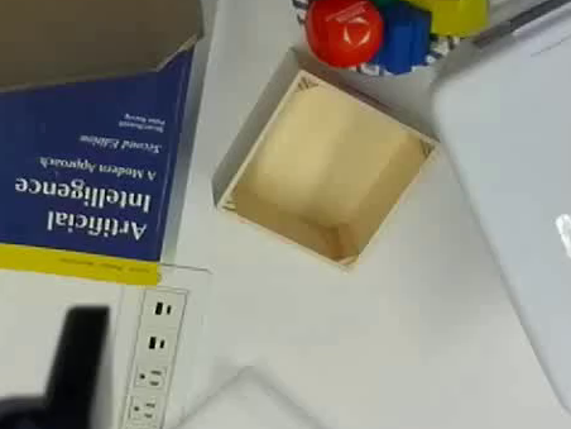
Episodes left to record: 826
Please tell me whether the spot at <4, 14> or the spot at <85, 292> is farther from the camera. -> spot at <85, 292>
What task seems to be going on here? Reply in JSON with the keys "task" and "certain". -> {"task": "possibly moving small objects around on a tabletop", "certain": false}
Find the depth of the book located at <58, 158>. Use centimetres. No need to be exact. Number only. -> 73
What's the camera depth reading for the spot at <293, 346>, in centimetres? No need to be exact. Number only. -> 88
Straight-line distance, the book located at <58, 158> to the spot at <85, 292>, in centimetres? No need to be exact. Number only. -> 15
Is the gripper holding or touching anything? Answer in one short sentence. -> The gripper doesn't appear to be holding anything in this view.
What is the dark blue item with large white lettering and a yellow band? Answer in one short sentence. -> It is a textbook.
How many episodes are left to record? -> 826 episodes
